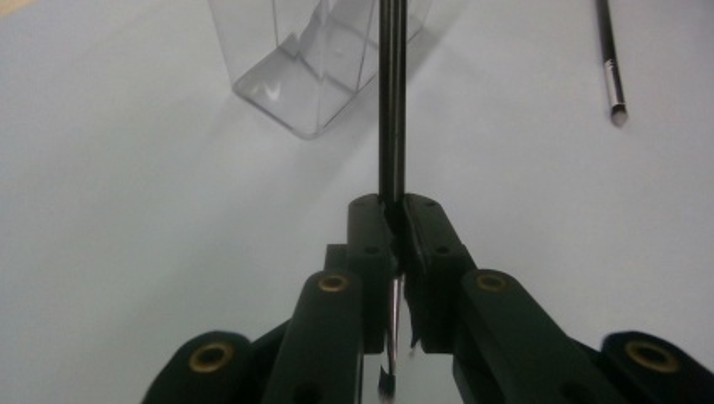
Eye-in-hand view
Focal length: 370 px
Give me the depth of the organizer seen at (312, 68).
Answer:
15.3 centimeters.
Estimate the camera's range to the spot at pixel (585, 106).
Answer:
23.5 centimeters.
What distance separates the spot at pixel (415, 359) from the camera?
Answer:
15.4 centimeters.
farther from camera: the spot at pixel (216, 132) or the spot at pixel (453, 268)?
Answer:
The spot at pixel (216, 132).
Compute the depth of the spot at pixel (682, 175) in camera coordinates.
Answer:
22.0 centimeters.
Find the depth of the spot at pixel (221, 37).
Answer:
16.9 centimeters.
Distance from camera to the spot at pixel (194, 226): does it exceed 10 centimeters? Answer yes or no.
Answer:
Yes.
